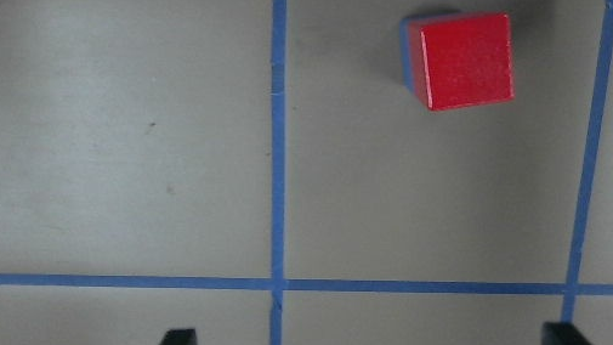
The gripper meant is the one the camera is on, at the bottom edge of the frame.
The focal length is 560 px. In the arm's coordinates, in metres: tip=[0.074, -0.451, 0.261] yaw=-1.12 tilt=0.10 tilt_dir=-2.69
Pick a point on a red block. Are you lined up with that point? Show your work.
Red block: pixel (463, 60)
Spot straight below the gripper: (340, 143)
Error right in the picture ≈ 0.068 m
Error up in the picture ≈ 0.068 m
Picture right, in the arm's axes = (cos(yaw), sin(yaw)) = (cos(-1.12), sin(-1.12)) = (0.436, -0.900)
Picture up, in the arm's axes = (-sin(yaw), cos(yaw)) = (0.900, 0.436)
Move = error right * picture right + error up * picture up = 0.068 * (0.436, -0.900) + 0.068 * (0.900, 0.436) = (0.091, -0.032) m
Target = tip + move = (0.074, -0.451) + (0.091, -0.032) = (0.165, -0.483) m
Distance to move = sqrt(0.091^2 + (-0.032)^2) = 0.096 m
Lined up (within 0.02 m)? 0.096 >= 0.02, so no
